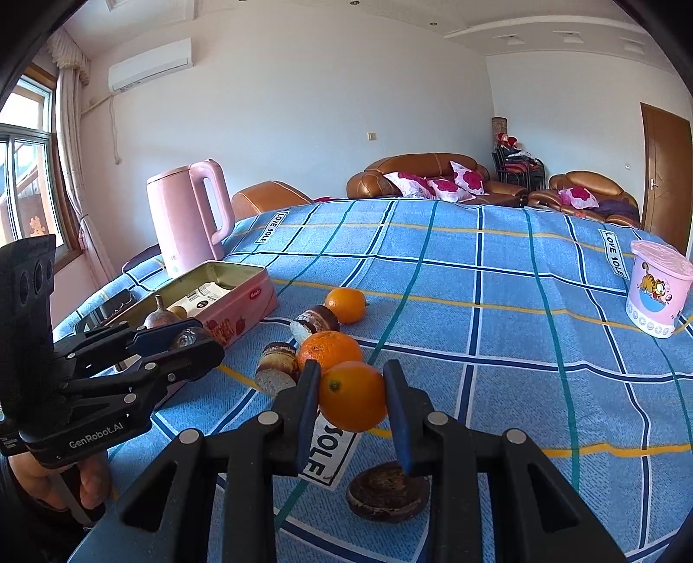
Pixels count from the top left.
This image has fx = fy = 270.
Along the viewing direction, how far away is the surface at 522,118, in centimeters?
270.9 cm

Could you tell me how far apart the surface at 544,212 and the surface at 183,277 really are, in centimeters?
56.0 cm

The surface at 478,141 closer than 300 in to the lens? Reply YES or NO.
YES

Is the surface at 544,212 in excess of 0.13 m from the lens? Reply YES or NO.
YES

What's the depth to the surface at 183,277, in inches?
12.8 in

